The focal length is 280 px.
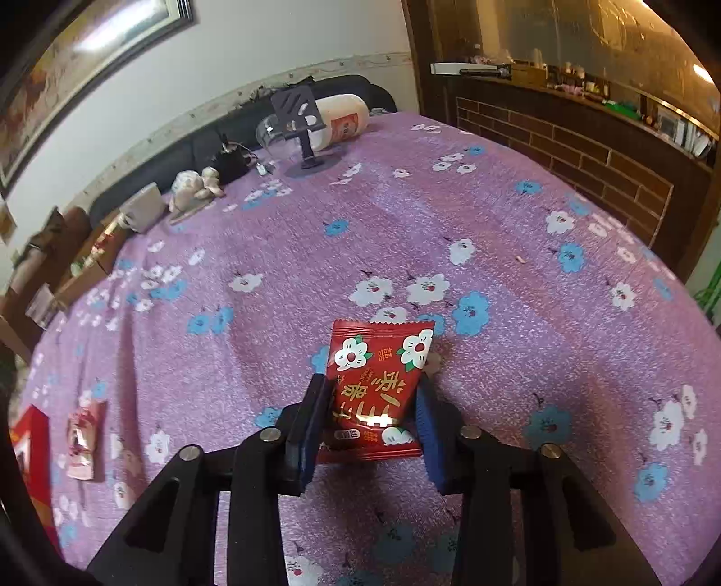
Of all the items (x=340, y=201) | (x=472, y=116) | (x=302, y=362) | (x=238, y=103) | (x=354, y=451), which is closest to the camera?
(x=354, y=451)

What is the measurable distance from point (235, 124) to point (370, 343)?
143.2cm

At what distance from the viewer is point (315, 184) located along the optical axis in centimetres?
29.2

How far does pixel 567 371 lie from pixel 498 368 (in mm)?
35

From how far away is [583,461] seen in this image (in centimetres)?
7.5

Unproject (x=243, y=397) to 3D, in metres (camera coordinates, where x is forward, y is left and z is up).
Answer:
(0.134, 0.067, -0.047)

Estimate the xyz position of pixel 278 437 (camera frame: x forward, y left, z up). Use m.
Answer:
(0.075, 0.027, -0.038)

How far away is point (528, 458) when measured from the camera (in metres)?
0.065

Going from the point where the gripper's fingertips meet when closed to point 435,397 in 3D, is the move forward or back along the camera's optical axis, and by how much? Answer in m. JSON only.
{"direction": "back", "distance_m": 0.032}

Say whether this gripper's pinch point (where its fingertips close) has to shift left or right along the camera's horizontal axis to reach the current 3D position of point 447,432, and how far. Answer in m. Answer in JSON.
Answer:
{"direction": "right", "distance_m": 0.024}

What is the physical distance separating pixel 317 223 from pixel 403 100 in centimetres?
162.3

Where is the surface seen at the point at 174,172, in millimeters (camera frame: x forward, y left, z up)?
(993, 948, 678)

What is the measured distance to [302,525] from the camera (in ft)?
0.291

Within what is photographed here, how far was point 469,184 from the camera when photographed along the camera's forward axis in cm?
21.6

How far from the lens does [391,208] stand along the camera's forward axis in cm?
22.2

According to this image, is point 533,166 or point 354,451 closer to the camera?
point 354,451

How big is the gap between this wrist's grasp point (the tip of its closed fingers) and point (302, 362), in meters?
0.040

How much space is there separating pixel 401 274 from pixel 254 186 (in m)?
0.285

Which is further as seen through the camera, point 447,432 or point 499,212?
point 499,212

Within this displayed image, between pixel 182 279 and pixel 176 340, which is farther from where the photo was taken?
pixel 182 279

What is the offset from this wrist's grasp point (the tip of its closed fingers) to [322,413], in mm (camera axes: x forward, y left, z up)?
(-35, 17, 0)

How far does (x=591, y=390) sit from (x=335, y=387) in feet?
0.379

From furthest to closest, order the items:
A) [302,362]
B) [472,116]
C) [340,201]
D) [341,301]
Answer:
[472,116] → [340,201] → [341,301] → [302,362]

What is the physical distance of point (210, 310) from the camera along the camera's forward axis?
0.184 metres

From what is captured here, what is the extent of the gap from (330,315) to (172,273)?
19.3 centimetres

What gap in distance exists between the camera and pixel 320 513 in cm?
9.2

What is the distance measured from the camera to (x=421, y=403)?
3.83 inches
